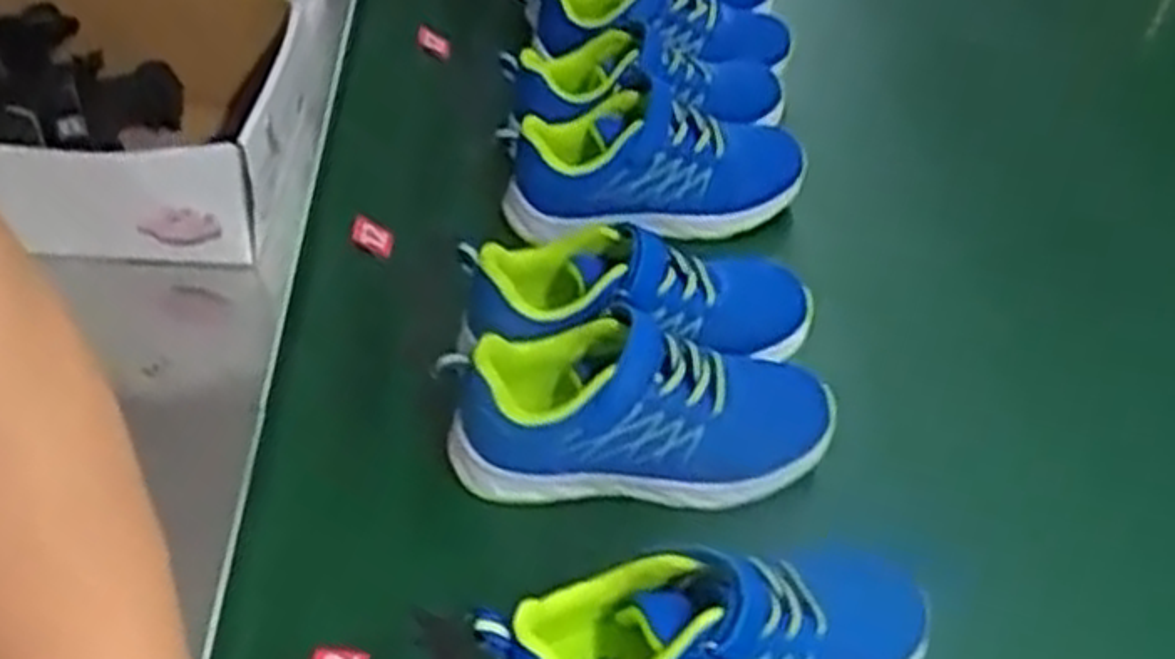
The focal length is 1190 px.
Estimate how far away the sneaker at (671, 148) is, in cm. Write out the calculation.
Edges: (511, 159), (803, 156)
Real span parallel to the image plane ≈ 19.8 cm
Apparent span = √((803 − 511)² + (159 − 156)²) = 292 px
Depth = focal length × real span ÷ apparent span = 1190 × 19.8 ÷ 292 = 80.7 cm
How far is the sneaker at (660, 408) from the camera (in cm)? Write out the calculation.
Edges: (455, 403), (834, 413)
Real span parallel to the image plane ≈ 20.1 cm
Apparent span = √((834 − 455)² + (413 − 403)²) = 379 px
Depth = focal length × real span ÷ apparent span = 1190 × 20.1 ÷ 379 = 63.1 cm
